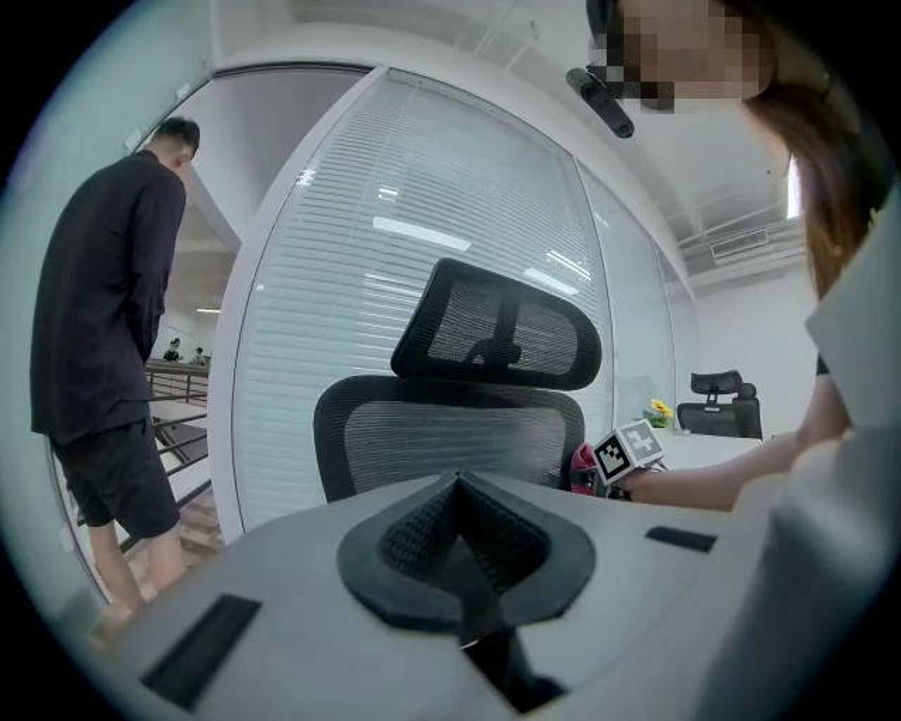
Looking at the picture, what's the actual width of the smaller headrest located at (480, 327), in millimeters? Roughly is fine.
approx. 167mm
